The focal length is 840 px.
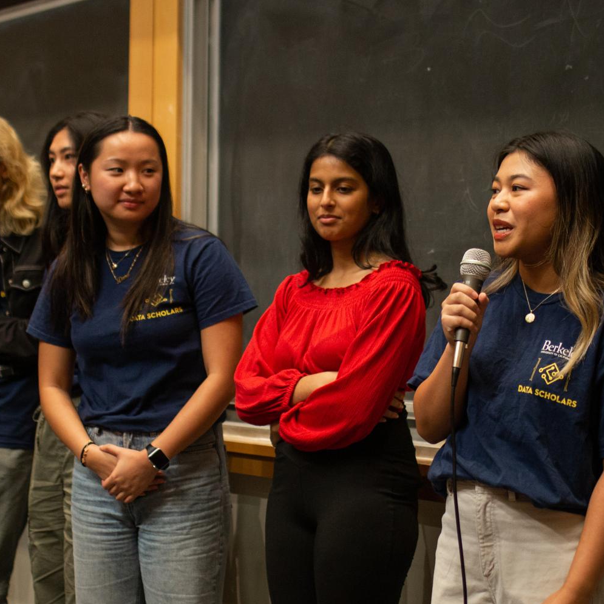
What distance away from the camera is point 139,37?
10.4 ft

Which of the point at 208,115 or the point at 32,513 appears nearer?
the point at 32,513

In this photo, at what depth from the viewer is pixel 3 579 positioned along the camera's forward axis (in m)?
2.68

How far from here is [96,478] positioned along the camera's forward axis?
2057mm

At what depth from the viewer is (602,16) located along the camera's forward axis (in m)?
2.26

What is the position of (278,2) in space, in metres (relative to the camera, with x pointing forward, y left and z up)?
(2.94, 0.08, 1.05)

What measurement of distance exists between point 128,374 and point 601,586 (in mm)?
1161

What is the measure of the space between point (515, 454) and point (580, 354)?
0.73 ft

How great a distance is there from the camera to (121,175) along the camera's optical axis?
2.10 m

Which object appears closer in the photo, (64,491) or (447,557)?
(447,557)

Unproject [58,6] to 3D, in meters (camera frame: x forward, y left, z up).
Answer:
(3.56, 1.03, 1.25)

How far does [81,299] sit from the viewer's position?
2.13 m

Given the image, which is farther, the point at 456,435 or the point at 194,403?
the point at 194,403

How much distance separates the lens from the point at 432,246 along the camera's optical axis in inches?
101

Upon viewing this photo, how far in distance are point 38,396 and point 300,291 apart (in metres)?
1.08

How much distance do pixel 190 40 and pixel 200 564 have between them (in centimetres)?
190

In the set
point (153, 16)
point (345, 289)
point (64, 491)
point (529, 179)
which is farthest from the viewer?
point (153, 16)

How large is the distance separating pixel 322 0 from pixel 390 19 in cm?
30

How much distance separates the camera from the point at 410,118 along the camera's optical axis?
2.62 m

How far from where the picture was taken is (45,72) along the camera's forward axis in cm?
361

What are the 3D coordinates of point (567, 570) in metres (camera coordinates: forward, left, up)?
(1.53, -0.48, -0.49)

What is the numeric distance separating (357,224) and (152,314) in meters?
0.54

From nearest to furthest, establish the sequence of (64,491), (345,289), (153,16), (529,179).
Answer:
(529,179) → (345,289) → (64,491) → (153,16)
